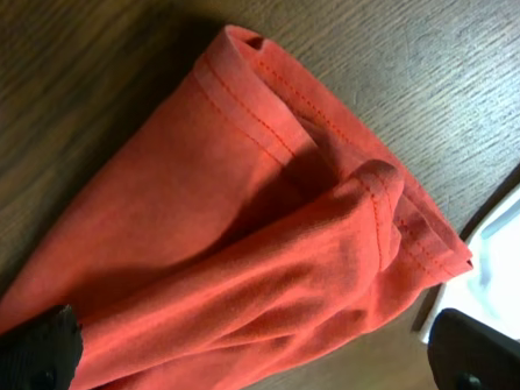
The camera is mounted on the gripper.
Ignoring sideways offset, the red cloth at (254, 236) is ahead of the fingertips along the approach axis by 52 mm.
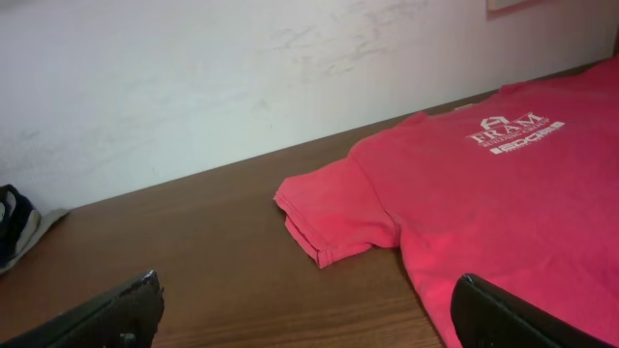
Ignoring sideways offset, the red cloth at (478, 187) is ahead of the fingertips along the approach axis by 257 mm.
